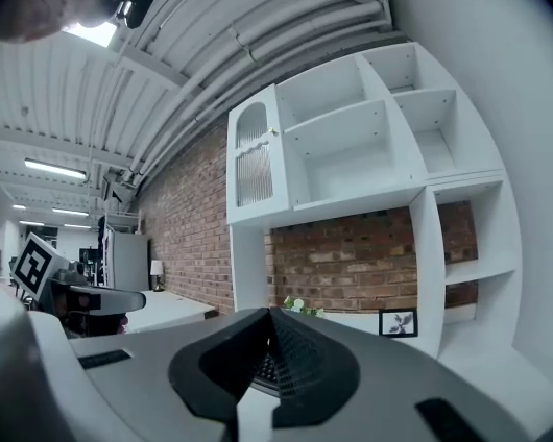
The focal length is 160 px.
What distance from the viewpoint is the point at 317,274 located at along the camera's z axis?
2.380ft

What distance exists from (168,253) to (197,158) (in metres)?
1.098

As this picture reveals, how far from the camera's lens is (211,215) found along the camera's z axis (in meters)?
1.213

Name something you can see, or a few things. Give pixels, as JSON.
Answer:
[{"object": "keyboard", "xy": [266, 368]}]

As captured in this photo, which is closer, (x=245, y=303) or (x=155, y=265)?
(x=245, y=303)

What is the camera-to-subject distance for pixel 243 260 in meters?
0.670

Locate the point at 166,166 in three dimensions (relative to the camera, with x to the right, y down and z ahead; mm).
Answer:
(-1596, -820, 1989)

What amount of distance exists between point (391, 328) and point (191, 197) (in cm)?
171.7

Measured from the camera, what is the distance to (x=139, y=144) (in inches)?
62.97

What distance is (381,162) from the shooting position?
1.908 ft

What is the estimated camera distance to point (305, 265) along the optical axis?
0.766 meters

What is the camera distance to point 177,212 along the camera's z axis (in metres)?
1.550

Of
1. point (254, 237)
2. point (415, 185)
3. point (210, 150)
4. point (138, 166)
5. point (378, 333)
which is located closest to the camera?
point (415, 185)

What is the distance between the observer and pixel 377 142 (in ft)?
1.958

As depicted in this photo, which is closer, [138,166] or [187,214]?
[187,214]

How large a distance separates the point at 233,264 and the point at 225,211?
0.605m

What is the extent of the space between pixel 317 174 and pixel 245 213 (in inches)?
15.26

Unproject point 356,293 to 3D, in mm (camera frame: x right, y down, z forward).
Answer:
(357, 319, 619)
